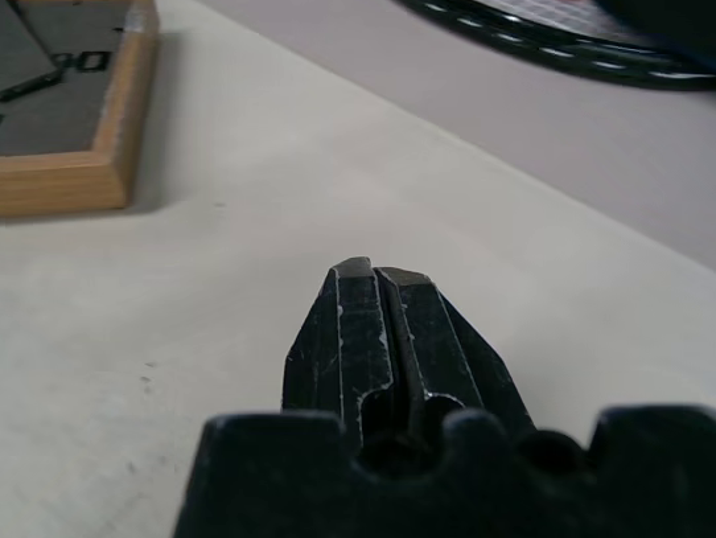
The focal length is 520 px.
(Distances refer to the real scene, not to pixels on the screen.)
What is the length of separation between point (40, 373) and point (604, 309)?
0.586 feet

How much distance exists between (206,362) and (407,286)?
3.72 inches

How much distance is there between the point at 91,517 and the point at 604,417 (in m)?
0.123

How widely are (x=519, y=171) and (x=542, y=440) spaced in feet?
0.605

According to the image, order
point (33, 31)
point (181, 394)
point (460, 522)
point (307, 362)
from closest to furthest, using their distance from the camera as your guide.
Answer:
point (460, 522)
point (307, 362)
point (181, 394)
point (33, 31)

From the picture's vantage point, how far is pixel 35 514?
4.94 inches

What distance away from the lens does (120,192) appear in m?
0.186

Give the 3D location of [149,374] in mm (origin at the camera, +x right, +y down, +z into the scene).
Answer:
(-62, 32, 153)

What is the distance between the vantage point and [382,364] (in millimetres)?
68

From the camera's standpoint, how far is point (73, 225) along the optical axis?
0.187m

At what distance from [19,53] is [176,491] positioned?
191 mm

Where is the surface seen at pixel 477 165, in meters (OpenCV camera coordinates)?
(0.052, -0.045, 0.231)

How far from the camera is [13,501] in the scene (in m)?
0.127

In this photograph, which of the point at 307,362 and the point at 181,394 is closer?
the point at 307,362

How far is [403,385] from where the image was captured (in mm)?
69

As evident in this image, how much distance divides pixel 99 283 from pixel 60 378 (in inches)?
1.39

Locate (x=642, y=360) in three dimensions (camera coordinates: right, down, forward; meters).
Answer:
(0.087, 0.028, 0.163)

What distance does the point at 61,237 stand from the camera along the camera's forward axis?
0.183 meters

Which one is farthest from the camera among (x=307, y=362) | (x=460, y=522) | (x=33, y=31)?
(x=33, y=31)

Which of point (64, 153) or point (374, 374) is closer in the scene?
point (374, 374)

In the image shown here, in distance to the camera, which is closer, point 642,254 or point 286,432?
point 286,432

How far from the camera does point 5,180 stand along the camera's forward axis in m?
0.171

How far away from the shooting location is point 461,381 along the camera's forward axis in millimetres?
66
